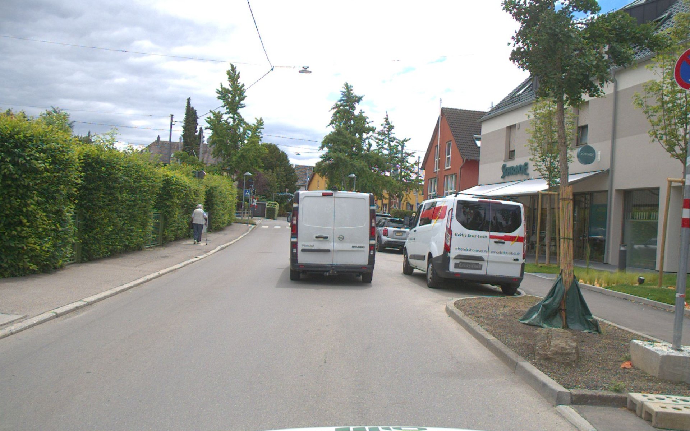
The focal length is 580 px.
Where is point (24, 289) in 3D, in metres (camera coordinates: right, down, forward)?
(-5.30, 1.20, 9.44)

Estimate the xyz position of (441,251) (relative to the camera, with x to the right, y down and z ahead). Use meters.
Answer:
(1.94, 0.80, 12.33)

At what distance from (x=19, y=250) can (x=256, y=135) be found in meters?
46.2

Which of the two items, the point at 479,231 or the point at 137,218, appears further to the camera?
the point at 137,218

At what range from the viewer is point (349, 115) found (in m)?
54.1

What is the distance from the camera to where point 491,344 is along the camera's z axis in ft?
22.1

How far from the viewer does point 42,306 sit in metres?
8.34

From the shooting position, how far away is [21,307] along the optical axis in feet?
26.5

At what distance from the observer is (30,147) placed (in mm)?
10242

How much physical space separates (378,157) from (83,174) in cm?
4067

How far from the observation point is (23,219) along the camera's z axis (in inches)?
403

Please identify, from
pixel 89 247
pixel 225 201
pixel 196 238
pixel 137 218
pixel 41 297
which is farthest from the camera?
pixel 225 201

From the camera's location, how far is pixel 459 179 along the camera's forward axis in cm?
4363

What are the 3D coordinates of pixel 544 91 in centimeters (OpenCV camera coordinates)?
(282, -167, 845)

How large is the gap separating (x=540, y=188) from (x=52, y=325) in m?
18.3

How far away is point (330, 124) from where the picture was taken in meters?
53.4

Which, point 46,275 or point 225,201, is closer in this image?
point 46,275

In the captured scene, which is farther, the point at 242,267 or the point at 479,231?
the point at 242,267

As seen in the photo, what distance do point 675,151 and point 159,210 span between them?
53.8ft

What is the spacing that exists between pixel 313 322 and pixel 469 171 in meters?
36.8

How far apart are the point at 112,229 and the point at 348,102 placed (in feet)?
138

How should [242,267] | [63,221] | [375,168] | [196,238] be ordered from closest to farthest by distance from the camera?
[63,221], [242,267], [196,238], [375,168]

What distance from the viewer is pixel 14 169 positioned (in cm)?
990
